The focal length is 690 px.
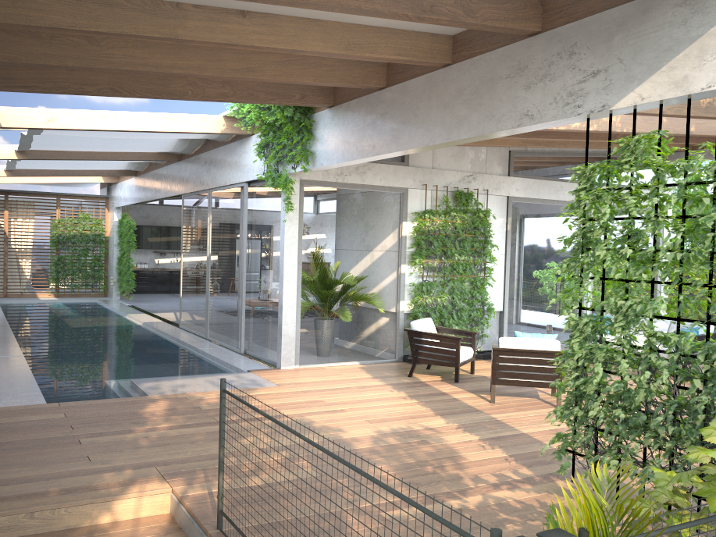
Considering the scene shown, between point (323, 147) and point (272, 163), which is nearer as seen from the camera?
point (323, 147)

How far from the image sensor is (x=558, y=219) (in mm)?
12166

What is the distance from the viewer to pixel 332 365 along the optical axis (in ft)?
32.8

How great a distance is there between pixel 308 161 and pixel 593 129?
380 centimetres

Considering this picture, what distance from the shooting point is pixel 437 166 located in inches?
426

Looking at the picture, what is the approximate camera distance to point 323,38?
569cm

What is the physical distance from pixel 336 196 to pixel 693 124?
17.6 feet

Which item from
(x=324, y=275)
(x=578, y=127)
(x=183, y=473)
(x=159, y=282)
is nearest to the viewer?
(x=183, y=473)

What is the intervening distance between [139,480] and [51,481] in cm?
60

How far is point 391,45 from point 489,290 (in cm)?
616

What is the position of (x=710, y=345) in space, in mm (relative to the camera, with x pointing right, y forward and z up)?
(2089, 4141, -456)

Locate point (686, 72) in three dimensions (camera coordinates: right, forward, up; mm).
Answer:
(2002, 4272, 1196)

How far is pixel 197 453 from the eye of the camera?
5.62 meters

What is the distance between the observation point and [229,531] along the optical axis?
411 centimetres

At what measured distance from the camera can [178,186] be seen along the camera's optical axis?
14299 mm

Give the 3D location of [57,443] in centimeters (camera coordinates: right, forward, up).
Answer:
(-252, 574, -147)

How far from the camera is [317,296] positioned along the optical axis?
9889 mm

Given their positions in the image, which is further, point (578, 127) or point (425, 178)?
point (425, 178)

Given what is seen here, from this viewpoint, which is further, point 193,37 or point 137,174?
point 137,174

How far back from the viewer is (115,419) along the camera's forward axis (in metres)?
6.59

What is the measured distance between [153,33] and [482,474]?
412 cm

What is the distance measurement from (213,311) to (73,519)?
7.85 m

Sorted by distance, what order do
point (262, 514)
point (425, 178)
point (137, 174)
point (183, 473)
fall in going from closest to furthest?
point (262, 514) < point (183, 473) < point (425, 178) < point (137, 174)
